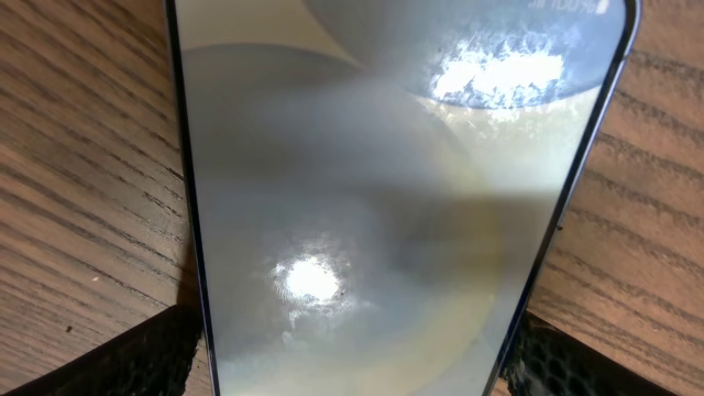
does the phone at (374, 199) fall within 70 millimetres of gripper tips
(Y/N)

Y

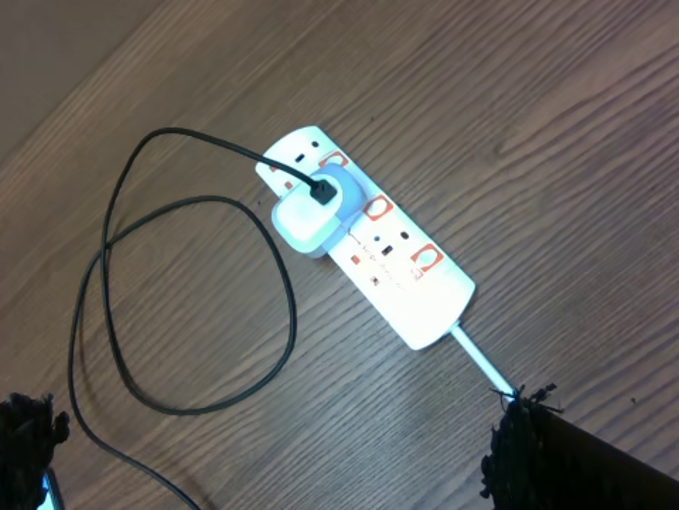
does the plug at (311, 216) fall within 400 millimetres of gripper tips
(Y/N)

Y

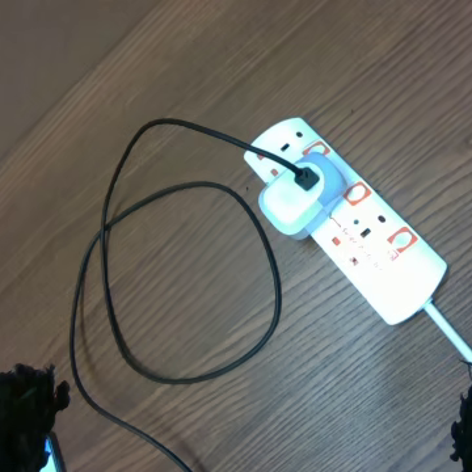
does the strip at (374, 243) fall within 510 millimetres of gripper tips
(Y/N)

Y

